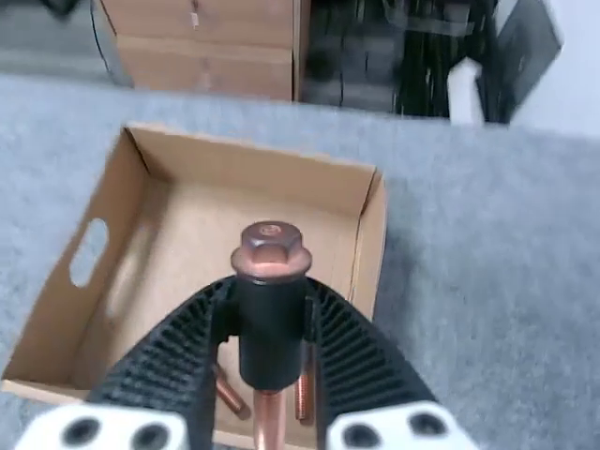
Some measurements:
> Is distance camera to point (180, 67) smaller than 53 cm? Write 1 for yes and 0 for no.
0
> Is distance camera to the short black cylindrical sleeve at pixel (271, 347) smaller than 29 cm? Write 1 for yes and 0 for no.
1
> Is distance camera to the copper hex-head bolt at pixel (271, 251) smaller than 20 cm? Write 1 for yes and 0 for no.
1
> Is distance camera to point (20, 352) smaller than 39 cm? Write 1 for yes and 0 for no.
1
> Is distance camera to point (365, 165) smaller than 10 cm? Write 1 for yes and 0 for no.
0
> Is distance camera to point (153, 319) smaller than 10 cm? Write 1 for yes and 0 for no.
0
